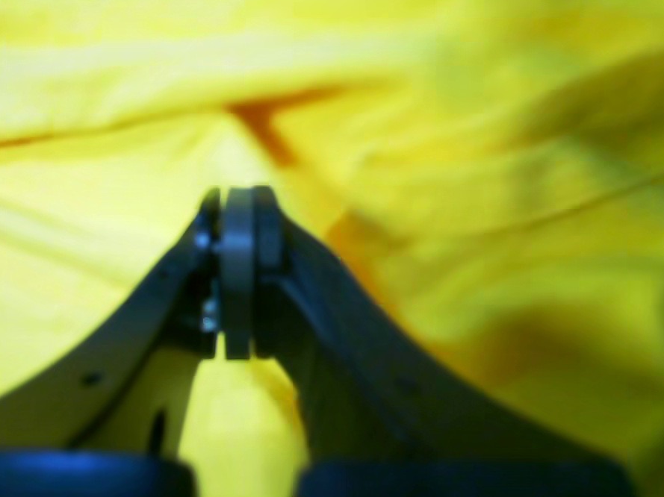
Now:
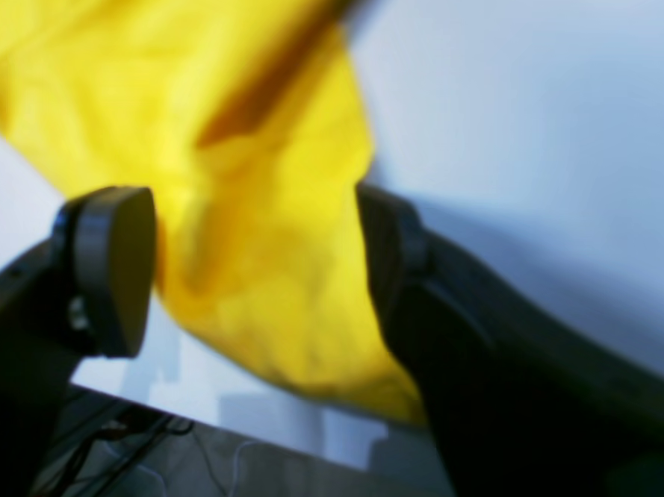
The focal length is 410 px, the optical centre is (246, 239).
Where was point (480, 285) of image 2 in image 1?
on the gripper
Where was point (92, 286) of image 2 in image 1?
moved
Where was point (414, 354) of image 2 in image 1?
on the gripper
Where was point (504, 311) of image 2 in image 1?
on the gripper
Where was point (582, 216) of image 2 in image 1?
out of view
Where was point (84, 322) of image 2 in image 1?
on the gripper
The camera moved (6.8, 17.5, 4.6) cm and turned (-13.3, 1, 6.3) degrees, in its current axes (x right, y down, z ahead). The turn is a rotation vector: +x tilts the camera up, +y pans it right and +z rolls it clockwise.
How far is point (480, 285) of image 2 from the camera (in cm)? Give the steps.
Match in image 1: it moves with the camera, so can't triangulate
Depth ≈ 6.8 cm
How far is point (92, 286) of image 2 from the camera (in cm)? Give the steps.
Match in image 1: it moved, so can't triangulate
Depth ≈ 8.1 cm
